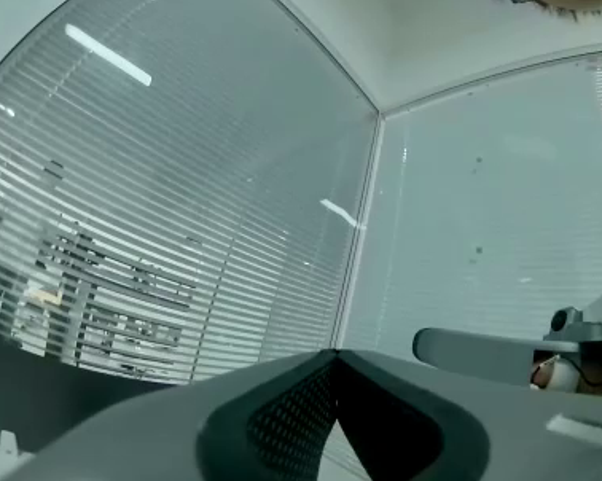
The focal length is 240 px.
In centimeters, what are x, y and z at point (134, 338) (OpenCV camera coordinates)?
(-37.8, 21.8, 48.0)

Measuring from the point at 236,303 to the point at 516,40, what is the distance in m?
1.759

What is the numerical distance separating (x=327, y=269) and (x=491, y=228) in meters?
0.575

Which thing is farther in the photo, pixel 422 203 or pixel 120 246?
pixel 422 203

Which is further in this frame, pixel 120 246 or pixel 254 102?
pixel 254 102

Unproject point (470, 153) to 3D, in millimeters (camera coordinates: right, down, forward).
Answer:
(628, -329, 736)

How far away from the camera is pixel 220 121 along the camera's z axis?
63.0cm

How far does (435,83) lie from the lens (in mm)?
1017

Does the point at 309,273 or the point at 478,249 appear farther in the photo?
the point at 309,273

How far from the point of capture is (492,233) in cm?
60.0

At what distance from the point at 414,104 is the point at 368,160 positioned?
0.390 meters

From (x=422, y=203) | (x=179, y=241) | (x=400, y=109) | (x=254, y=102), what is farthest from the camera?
(x=400, y=109)

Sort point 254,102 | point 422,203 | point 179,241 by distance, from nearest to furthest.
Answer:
point 179,241 < point 254,102 < point 422,203

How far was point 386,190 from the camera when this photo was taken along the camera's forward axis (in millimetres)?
972

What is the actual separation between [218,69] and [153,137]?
0.295 metres

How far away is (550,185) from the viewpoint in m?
0.497

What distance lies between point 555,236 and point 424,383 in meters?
0.772

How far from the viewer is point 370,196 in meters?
1.020

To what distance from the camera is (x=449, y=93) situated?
0.885m

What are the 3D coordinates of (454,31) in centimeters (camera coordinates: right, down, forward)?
(94.2, -136.7, 104.7)

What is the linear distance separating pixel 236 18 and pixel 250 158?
513mm

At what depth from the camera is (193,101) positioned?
577mm

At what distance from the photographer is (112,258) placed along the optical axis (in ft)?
1.534
